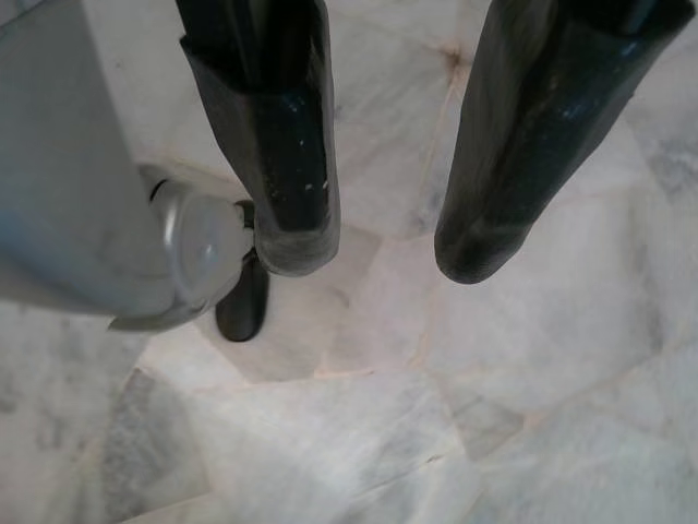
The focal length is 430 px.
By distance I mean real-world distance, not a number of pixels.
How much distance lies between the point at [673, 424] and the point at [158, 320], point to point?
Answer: about 732mm
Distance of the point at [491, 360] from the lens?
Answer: about 623mm
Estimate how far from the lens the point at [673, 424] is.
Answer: about 633mm
